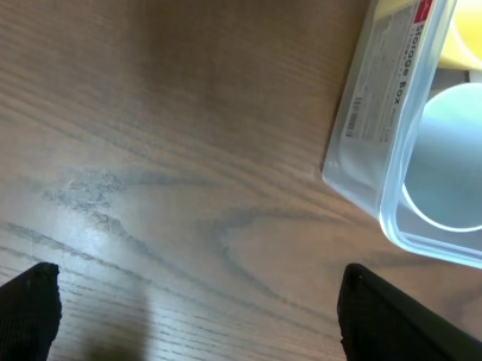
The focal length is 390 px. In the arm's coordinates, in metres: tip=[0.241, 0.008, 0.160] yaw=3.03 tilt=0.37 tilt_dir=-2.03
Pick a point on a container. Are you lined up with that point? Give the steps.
Container: pixel (411, 17)
Where the gripper would land: (159, 170)
Gap right in the image: about 0.127 m
Gap up in the image: about 0.092 m
Image right, in the arm's axes = (cos(yaw), sin(yaw)) = (cos(3.03), sin(3.03)) = (-0.994, 0.111)
Image up, in the arm's axes = (-sin(yaw), cos(yaw)) = (-0.111, -0.994)
Move = gap right * image right + gap up * image up = 0.127 * (-0.994, 0.111) + 0.092 * (-0.111, -0.994) = (-0.136, -0.077) m
Target = tip + move = (0.241, 0.008) + (-0.136, -0.077) = (0.105, -0.069) m
Distance to move = sqrt((-0.136)^2 + (-0.077)^2) = 0.156 m
Lined up (within 0.02 m)? 0.156 >= 0.02, so no
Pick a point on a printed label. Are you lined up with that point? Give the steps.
Printed label: pixel (379, 94)
Where the gripper would land: (159, 170)
Gap right in the image: about 0.121 m
Gap up in the image: about 0.053 m
Image right, in the arm's axes = (cos(yaw), sin(yaw)) = (cos(3.03), sin(3.03)) = (-0.994, 0.111)
Image up, in the arm's axes = (-sin(yaw), cos(yaw)) = (-0.111, -0.994)
Move = gap right * image right + gap up * image up = 0.121 * (-0.994, 0.111) + 0.053 * (-0.111, -0.994) = (-0.126, -0.039) m
Target = tip + move = (0.241, 0.008) + (-0.126, -0.039) = (0.115, -0.031) m
Distance to move = sqrt((-0.126)^2 + (-0.039)^2) = 0.132 m
Lined up (within 0.02 m)? 0.132 >= 0.02, so no
